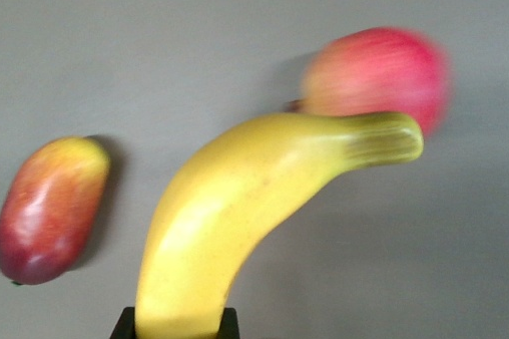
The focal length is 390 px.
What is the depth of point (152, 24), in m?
0.285
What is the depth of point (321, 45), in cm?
26.7
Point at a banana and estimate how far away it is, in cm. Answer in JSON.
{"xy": [263, 168], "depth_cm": 12.7}
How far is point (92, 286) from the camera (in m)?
0.328
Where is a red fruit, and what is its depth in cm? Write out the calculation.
Location: (51, 204)
Opposite edges: (25, 283), (73, 137)
Size in the image = √((73 − 25)² + (283 − 137)²) = 154 px
Actual size ≈ 11.5 cm
Distance = focal length × actual size ÷ size in the image = 390 × 11.5 ÷ 154 = 29.1 cm
